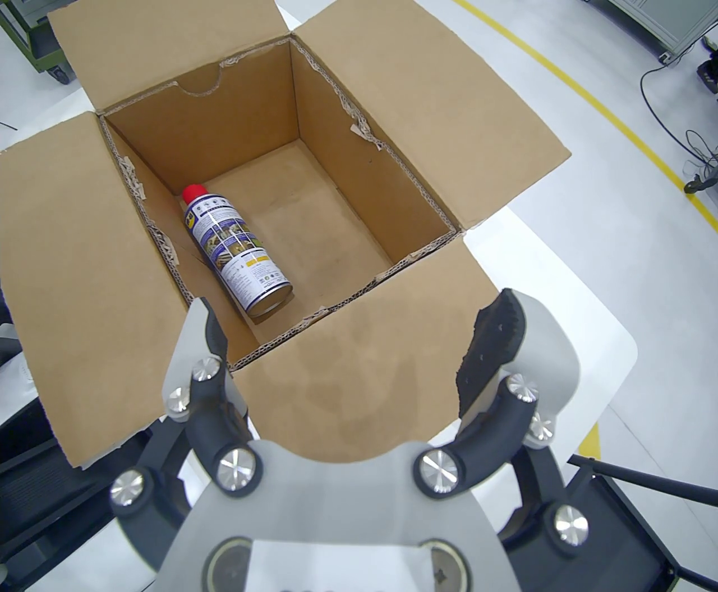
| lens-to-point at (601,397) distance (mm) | 369 |
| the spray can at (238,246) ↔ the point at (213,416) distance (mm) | 277 |
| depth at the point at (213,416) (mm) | 72 |
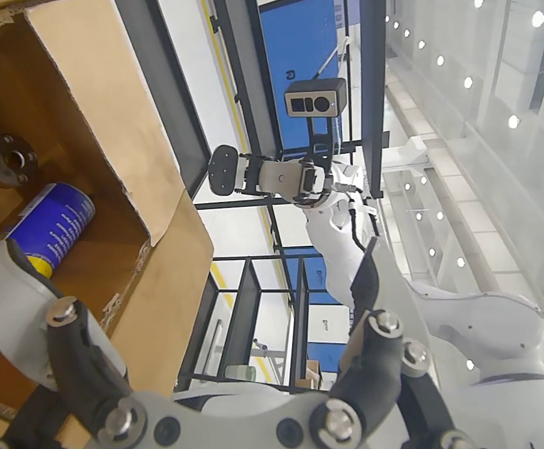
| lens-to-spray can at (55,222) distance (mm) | 271 |
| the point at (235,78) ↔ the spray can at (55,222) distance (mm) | 629 |
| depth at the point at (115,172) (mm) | 245 |
